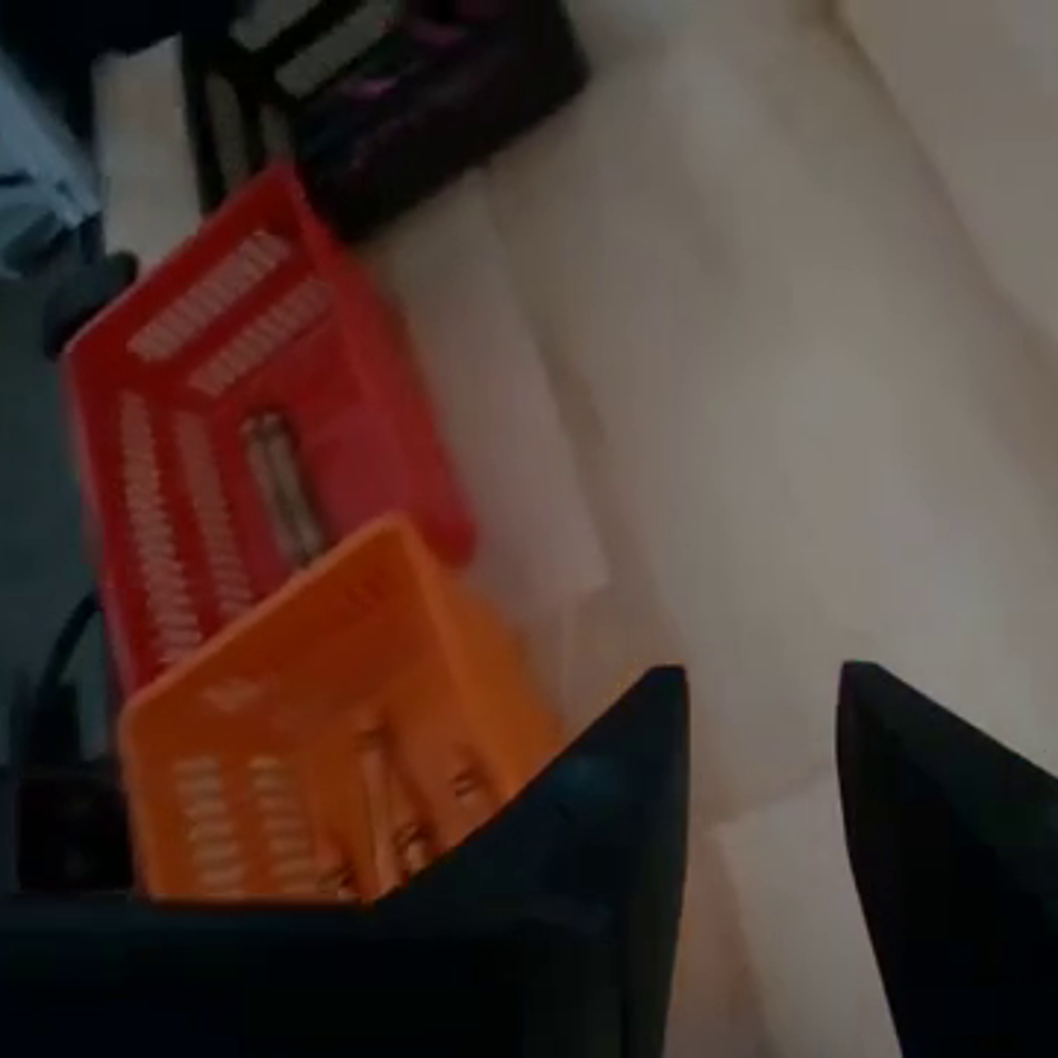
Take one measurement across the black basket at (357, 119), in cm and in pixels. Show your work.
Physical span ≈ 13.8 cm
Opposite edges: (189, 120), (542, 120)
Apparent span = 542 − 189 = 353 px
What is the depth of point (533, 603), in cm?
30.3
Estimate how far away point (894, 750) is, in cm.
8.4
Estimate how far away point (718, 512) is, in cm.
28.6
